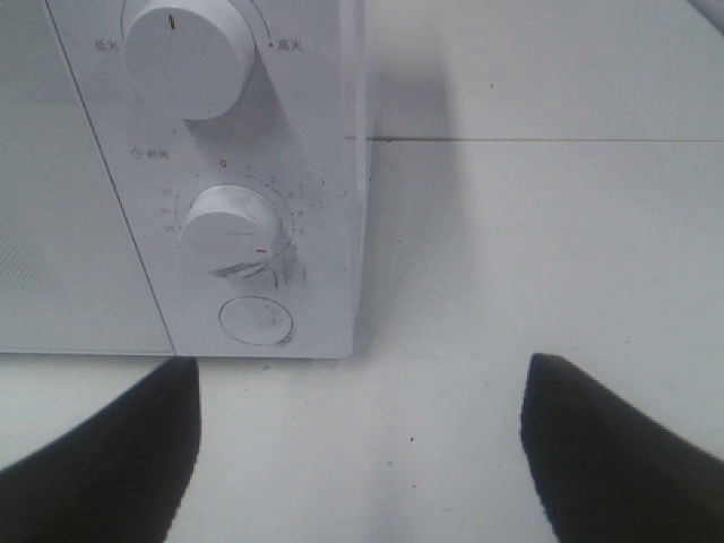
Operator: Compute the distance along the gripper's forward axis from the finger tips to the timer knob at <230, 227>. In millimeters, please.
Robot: 106 millimeters ahead.
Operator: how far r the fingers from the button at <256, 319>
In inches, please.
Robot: Approximately 6.5 inches.
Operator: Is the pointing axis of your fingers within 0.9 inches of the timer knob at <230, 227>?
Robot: no
